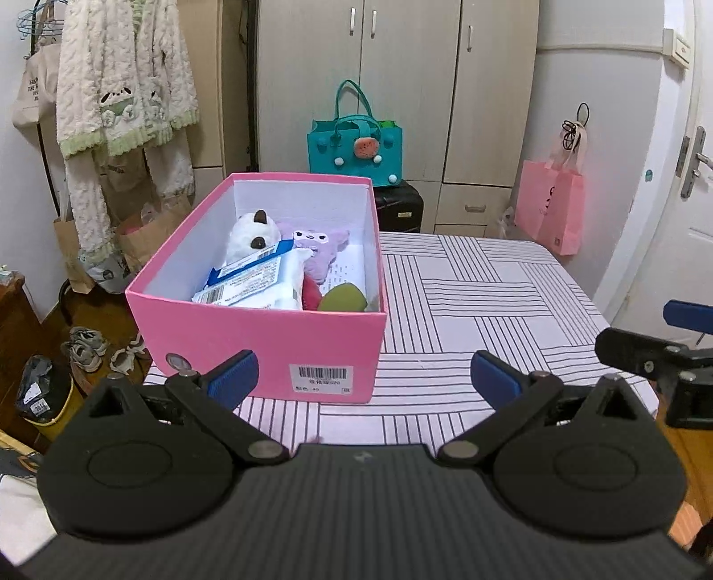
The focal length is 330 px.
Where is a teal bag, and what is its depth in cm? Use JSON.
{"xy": [360, 146], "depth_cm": 96.5}
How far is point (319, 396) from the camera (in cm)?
27.9
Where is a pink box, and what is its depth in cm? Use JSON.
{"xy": [206, 335], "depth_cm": 23.3}
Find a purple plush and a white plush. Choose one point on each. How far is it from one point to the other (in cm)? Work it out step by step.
Purple plush: at (325, 244), depth ≈ 45.4 cm
White plush: at (253, 232), depth ≈ 40.2 cm
Offset across the image ≈ 8.7 cm
Depth offset = 45.4 − 40.2 = 5.2 cm
Distance = √(offset across the image² + depth offset²) = √(8.7² + 5.2²) = 10.1 cm
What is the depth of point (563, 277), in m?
0.497
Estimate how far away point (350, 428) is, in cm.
26.7
